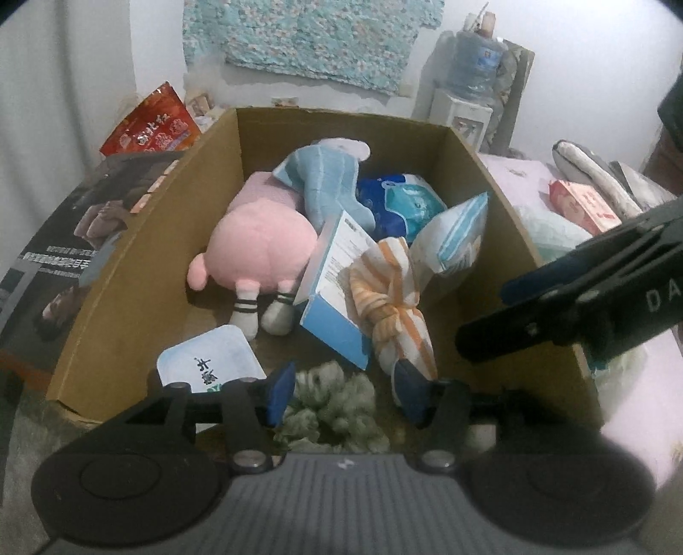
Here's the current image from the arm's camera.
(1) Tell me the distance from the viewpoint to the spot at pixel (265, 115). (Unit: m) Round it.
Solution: 0.36 meters
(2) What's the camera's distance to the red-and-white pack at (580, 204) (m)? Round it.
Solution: 0.44 meters
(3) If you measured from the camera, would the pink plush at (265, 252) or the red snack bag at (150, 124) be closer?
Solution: the pink plush
